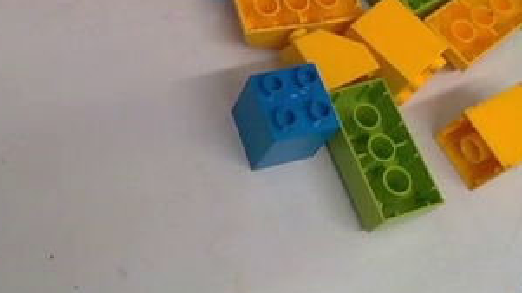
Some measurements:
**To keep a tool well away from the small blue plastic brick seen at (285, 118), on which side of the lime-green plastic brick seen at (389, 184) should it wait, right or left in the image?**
Right

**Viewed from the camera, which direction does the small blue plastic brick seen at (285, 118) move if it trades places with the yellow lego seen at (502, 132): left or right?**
Right

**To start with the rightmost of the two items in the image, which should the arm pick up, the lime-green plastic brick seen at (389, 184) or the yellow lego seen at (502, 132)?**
The yellow lego

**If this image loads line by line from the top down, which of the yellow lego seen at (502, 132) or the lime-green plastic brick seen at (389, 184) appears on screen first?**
The yellow lego

